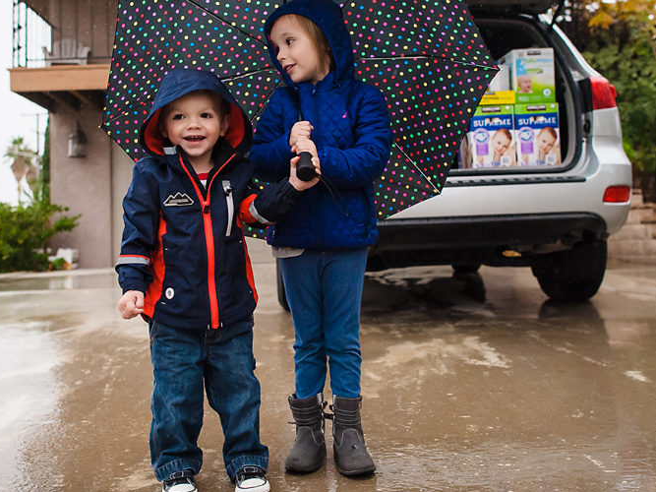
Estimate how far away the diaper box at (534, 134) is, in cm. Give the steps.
Edge pixels: (537, 103), (537, 165)
True size ≈ 35.4 cm
Size in the image = 165 - 103 = 62 px
Focal length ≈ 670 px
Distance = focal length × true size / size in the image = 670 × 35.4 / 62 = 382.5 cm
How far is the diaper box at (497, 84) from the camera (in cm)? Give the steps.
Edge pixels: (499, 64), (499, 105)
True size ≈ 23.6 cm
Size in the image = 105 - 64 = 41 px
Distance = focal length × true size / size in the image = 670 × 23.6 / 41 = 385.7 cm
